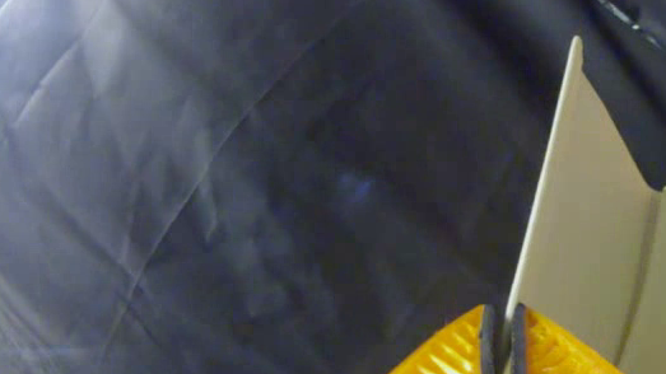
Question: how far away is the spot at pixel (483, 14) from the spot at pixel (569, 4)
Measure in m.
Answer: About 0.18 metres.

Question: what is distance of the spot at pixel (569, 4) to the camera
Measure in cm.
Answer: About 62 centimetres.

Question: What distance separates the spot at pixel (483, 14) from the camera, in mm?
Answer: About 656 millimetres.

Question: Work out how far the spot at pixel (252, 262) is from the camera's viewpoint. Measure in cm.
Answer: About 61 centimetres.

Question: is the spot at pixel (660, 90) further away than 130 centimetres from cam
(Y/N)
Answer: N.

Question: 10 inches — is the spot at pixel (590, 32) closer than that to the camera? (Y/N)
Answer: N.

